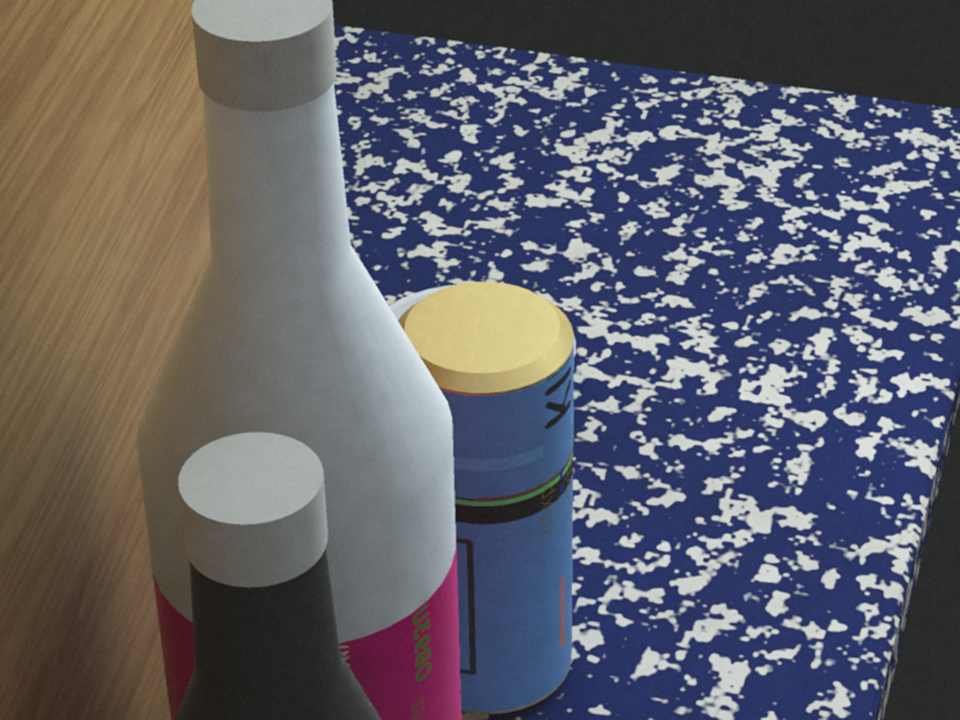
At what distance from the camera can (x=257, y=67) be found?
20.74 inches

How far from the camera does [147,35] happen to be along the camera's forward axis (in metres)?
0.648

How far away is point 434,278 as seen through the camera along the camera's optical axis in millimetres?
980

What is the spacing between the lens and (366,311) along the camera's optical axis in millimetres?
574

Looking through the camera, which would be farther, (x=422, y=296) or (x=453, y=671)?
(x=422, y=296)

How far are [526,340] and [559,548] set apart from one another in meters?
0.074

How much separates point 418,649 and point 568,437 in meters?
0.140

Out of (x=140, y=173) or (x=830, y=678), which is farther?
(x=830, y=678)

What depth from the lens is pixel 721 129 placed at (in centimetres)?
106.5

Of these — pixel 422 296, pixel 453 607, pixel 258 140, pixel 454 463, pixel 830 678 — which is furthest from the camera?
pixel 422 296

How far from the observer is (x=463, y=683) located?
775 millimetres

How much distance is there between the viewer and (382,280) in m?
0.979

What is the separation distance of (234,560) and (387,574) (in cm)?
8.4

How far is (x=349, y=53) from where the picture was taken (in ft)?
3.681

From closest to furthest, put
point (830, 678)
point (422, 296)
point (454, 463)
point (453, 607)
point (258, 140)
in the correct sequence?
point (258, 140) → point (453, 607) → point (454, 463) → point (830, 678) → point (422, 296)

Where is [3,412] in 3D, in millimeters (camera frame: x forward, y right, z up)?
(565, -107, -12)

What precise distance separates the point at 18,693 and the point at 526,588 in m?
0.203

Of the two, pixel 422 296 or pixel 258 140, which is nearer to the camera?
pixel 258 140

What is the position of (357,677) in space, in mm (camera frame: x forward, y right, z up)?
(604, -30, -76)

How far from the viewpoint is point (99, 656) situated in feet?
2.154

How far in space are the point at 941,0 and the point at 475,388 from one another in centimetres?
178.7

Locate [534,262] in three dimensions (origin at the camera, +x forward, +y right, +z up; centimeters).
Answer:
(98.7, 2.1, 3.8)

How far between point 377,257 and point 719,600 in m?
0.236
